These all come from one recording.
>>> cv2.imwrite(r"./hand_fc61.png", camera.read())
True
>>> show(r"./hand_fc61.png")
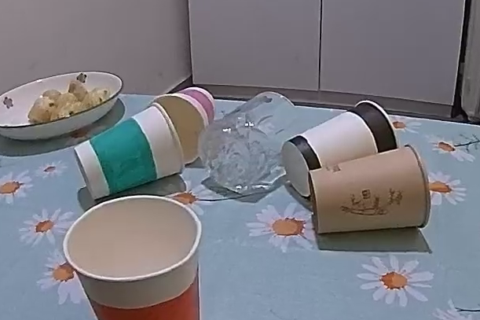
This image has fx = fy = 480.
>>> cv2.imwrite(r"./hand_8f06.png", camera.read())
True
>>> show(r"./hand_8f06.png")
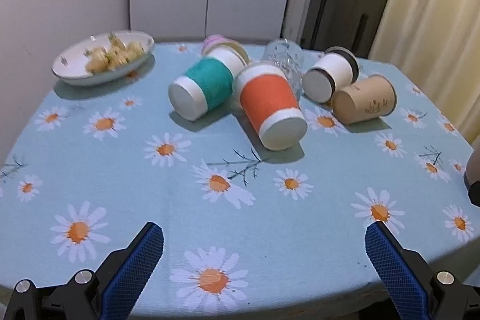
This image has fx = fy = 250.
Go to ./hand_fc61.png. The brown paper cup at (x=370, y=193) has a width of 2 in.
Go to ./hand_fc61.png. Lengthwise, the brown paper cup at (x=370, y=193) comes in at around 4 in.
